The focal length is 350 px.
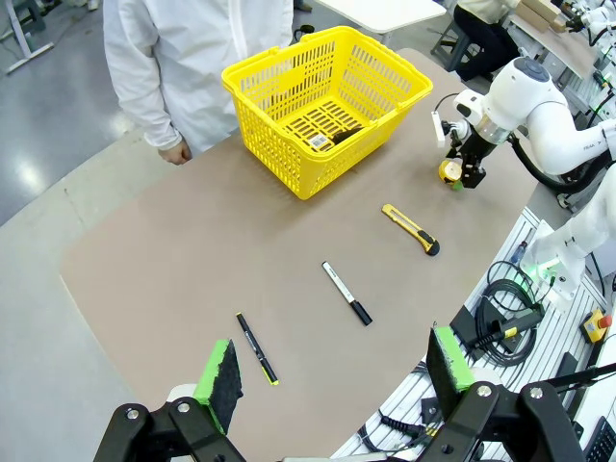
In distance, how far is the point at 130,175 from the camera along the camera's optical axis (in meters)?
1.665

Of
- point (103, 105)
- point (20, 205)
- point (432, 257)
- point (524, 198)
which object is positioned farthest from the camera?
point (103, 105)

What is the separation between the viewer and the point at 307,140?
2.450 ft

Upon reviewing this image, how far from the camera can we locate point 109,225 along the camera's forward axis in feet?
1.943

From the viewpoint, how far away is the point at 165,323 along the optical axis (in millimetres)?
545

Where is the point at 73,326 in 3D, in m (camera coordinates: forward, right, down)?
(1.300, -1.105, 0.358)

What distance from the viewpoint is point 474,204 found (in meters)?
0.766

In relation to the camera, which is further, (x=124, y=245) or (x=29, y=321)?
(x=29, y=321)

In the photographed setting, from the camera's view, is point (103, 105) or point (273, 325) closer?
point (273, 325)

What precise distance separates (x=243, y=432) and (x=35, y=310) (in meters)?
1.468

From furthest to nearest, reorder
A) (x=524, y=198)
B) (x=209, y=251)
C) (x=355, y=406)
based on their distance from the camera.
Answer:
(x=524, y=198), (x=209, y=251), (x=355, y=406)

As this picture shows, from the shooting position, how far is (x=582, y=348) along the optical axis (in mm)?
821

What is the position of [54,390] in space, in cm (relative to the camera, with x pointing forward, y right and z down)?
(116.0, -117.3, 63.8)

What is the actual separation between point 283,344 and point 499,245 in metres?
0.534

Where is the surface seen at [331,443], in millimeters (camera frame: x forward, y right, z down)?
(512, 28, 321)

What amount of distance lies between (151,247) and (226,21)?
0.473m

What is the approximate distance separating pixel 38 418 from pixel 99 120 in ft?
5.700

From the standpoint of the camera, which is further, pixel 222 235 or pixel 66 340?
pixel 66 340

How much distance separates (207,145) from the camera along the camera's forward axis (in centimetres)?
88.0

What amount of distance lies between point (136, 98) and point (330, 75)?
466 millimetres

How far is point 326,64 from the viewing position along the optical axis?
717mm

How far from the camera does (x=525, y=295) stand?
843 millimetres

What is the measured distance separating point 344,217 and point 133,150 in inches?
62.43
